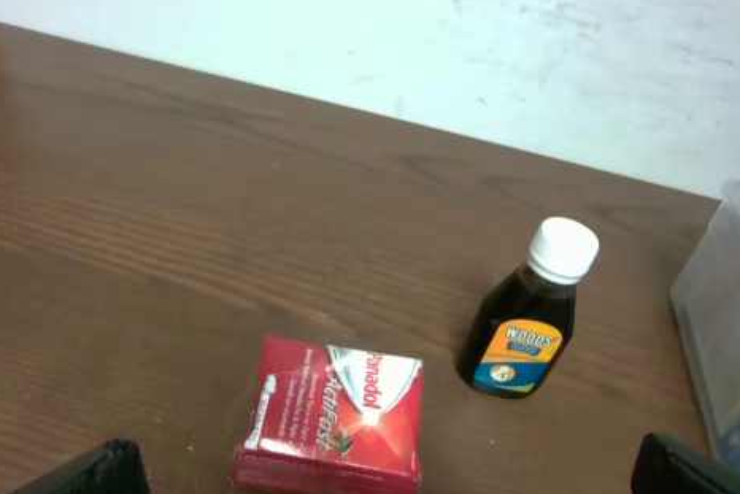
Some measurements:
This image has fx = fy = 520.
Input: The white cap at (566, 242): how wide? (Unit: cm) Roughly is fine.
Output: Close to 3 cm.
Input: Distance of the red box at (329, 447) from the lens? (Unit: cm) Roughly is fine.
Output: About 23 cm.
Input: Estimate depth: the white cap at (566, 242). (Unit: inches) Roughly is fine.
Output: Looks like 10 in.
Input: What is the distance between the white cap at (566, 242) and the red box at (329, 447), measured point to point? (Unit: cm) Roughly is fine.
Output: The distance is about 15 cm.
